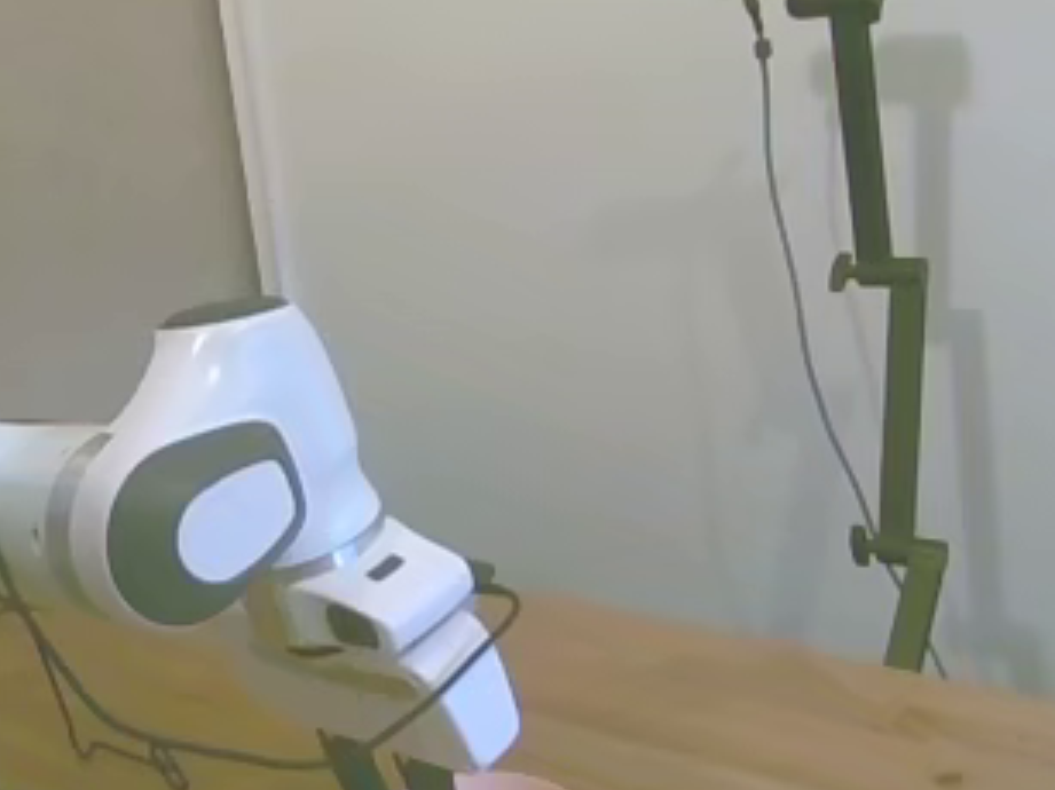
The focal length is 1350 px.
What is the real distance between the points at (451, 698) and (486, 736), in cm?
3.0
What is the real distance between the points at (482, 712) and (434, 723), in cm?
2.8
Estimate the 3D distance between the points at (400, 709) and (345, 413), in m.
0.155
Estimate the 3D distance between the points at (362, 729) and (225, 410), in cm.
21.0
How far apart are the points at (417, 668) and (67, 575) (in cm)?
17.4
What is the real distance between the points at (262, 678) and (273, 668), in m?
0.018
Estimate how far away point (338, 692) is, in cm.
73.2
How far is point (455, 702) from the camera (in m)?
0.657
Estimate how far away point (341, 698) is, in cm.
73.3
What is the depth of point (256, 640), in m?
0.777
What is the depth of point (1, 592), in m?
0.680
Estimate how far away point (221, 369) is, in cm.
64.3
